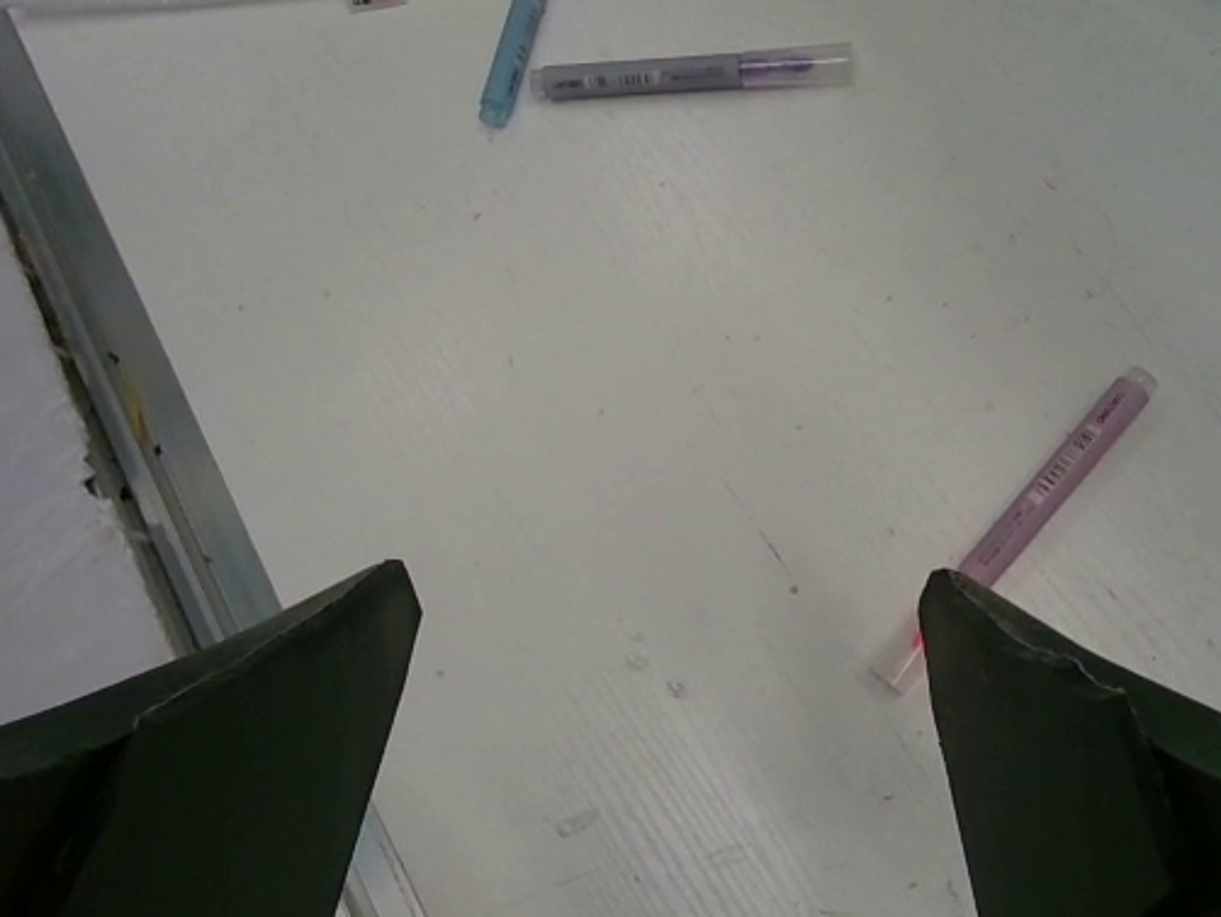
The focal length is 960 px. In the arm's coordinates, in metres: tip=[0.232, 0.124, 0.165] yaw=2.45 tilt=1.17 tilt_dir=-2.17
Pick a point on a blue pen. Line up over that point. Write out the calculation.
Blue pen: pixel (497, 100)
Going straight down, the gripper lands at: (786, 672)
Error right in the picture ≈ -0.104 m
Error up in the picture ≈ 0.211 m
Picture right, in the arm's axes = (cos(yaw), sin(yaw)) = (cos(2.45), sin(2.45)) = (-0.770, 0.638)
Picture up, in the arm's axes = (-sin(yaw), cos(yaw)) = (-0.638, -0.770)
Move = error right × picture right + error up × picture up = -0.104 × (-0.770, 0.638) + 0.211 × (-0.638, -0.770) = (-0.055, -0.229) m
New position = tip + move = (0.232, 0.124) + (-0.055, -0.229) = (0.177, -0.105) m
Length of the move = √((-0.055)² + (-0.229)²) = 0.236 m
Lined up before the move (within 0.02 m)? 0.236 ≥ 0.02, so no
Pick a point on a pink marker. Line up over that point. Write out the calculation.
Pink marker: pixel (1129, 392)
Going straight down, the gripper lands at: (786, 672)
Error right in the picture ≈ 0.105 m
Error up in the picture ≈ 0.079 m
Picture right, in the arm's axes = (cos(yaw), sin(yaw)) = (cos(2.45), sin(2.45)) = (-0.770, 0.638)
Picture up, in the arm's axes = (-sin(yaw), cos(yaw)) = (-0.638, -0.770)
Move = error right × picture right + error up × picture up = 0.105 × (-0.770, 0.638) + 0.079 × (-0.638, -0.770) = (-0.131, 0.006) m
New position = tip + move = (0.232, 0.124) + (-0.131, 0.006) = (0.101, 0.130) m
Length of the move = √((-0.131)² + 0.006²) = 0.131 m
Lined up before the move (within 0.02 m)? 0.131 ≥ 0.02, so no
